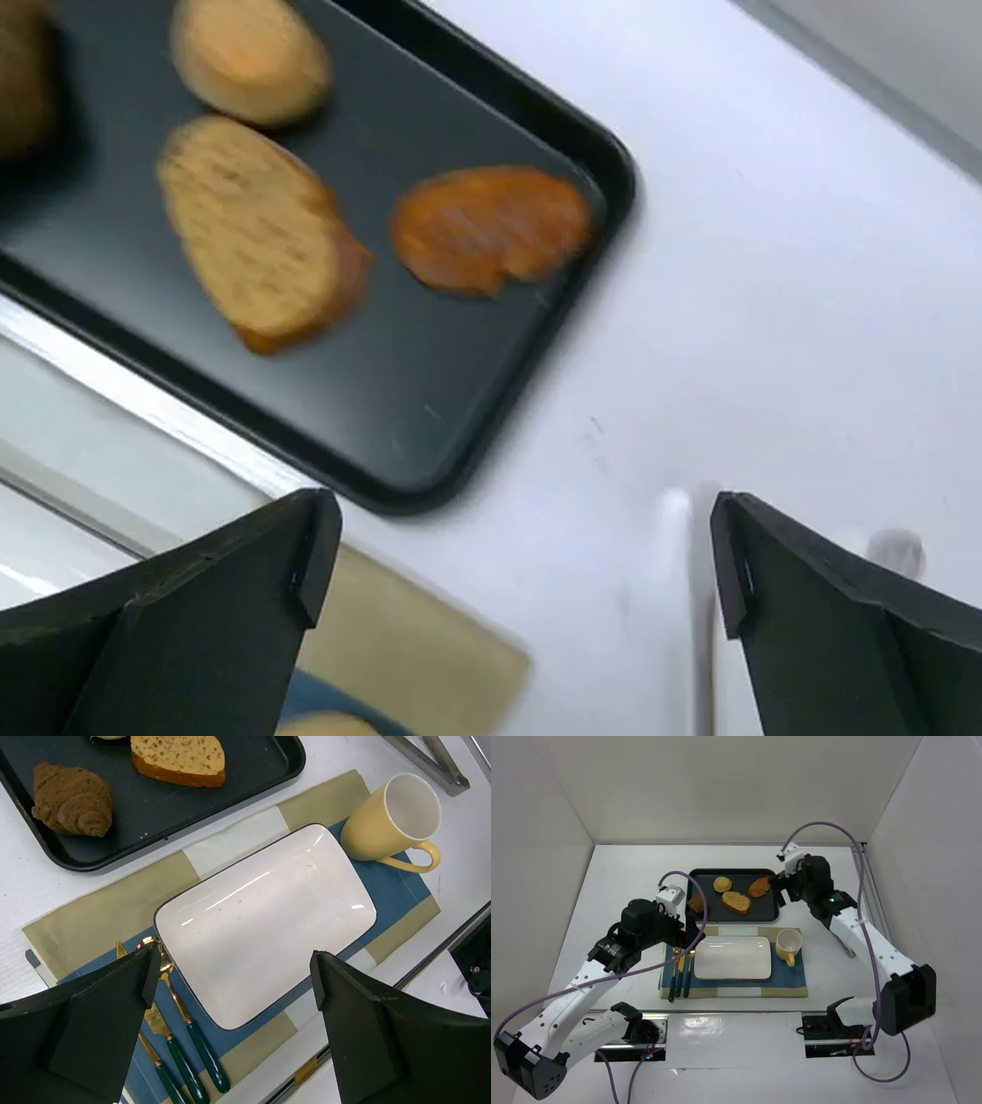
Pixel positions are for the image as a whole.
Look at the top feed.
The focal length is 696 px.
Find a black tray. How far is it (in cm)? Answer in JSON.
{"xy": [431, 375], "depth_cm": 35.9}
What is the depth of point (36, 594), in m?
0.292
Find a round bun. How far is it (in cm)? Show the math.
Pixel: (252, 57)
Endpoints: (175, 63), (331, 63)
Apparent size = 331 - 175 = 156 px
Physical size ≈ 7.3 cm
Depth = focal length × physical size / apparent size = 696 × 7.3 / 156 = 32.6 cm
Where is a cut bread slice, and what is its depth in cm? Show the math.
Pixel: (259, 230)
Endpoints: (192, 120), (323, 329)
Apparent size = √((323 - 192)² + (329 - 120)²) = 247 px
Physical size ≈ 11.8 cm
Depth = focal length × physical size / apparent size = 696 × 11.8 / 247 = 33.3 cm
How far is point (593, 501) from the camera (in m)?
0.367
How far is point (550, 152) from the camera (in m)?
0.395
